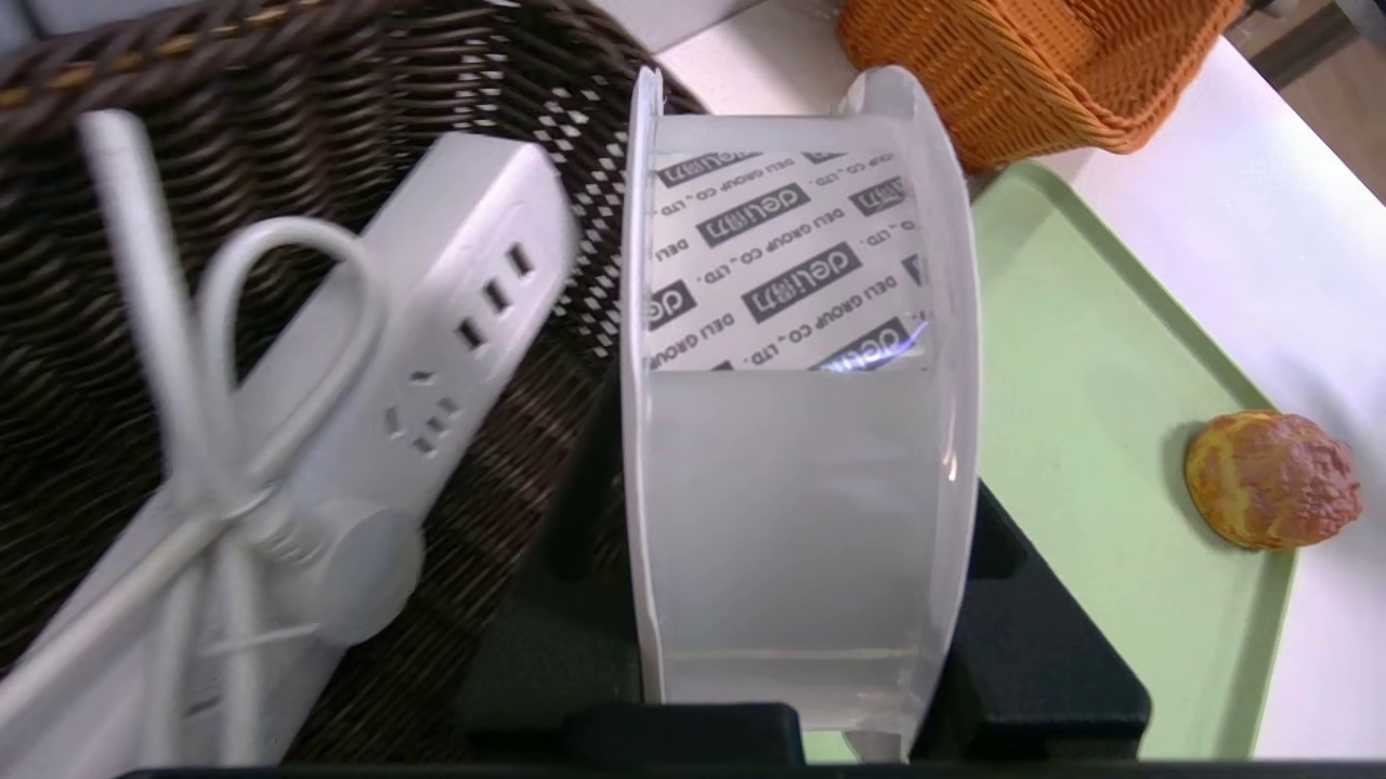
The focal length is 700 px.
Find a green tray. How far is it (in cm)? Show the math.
Position in the image: (1109, 377)
Edges: (984, 192), (1266, 687)
Apparent size = √((1266 - 984)² + (687 - 192)²) = 570 px
Real size ≈ 29.3 cm
Depth = focal length × real size / apparent size = 700 × 29.3 / 570 = 36.0 cm
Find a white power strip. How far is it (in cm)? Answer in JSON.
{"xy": [469, 239], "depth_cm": 18.4}
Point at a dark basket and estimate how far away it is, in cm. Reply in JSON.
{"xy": [296, 95], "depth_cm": 17.4}
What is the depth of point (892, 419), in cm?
7.3
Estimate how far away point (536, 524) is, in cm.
23.6
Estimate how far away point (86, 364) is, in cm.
17.8
